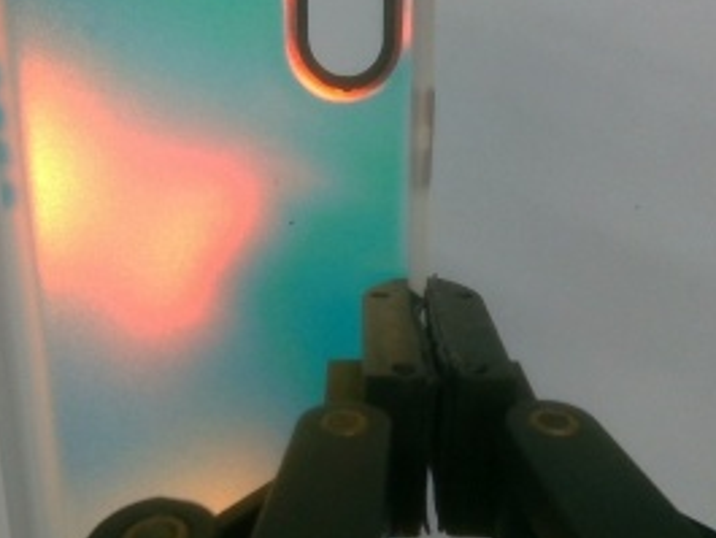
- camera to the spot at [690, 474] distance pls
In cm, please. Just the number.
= 17
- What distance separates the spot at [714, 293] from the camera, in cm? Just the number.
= 18
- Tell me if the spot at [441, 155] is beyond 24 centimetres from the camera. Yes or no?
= no
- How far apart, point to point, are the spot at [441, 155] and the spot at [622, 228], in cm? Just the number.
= 6
